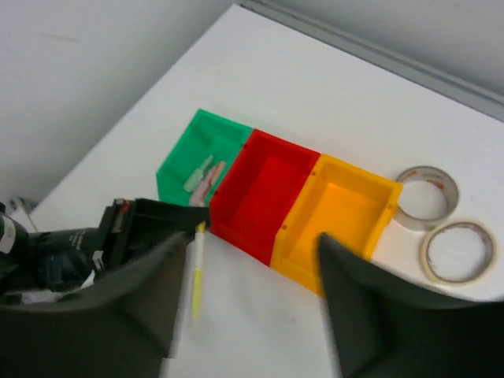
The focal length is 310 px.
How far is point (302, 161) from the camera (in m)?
0.492
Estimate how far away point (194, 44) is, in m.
0.739
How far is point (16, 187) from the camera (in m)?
0.728
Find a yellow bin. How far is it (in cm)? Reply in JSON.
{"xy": [343, 201], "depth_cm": 48.7}
